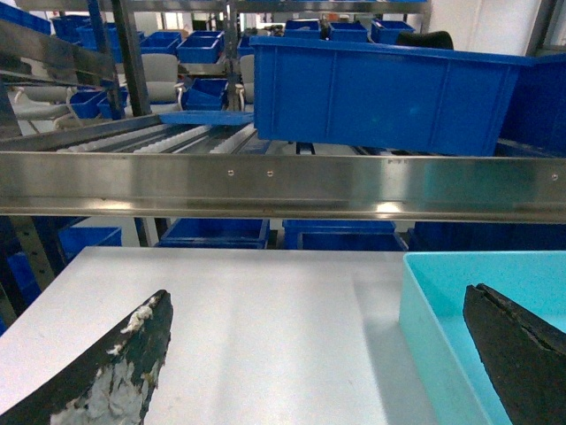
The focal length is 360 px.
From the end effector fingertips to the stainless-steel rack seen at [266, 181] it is 17.1 in.
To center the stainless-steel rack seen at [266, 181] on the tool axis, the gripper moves 1.7 in left and 5.8 in down.
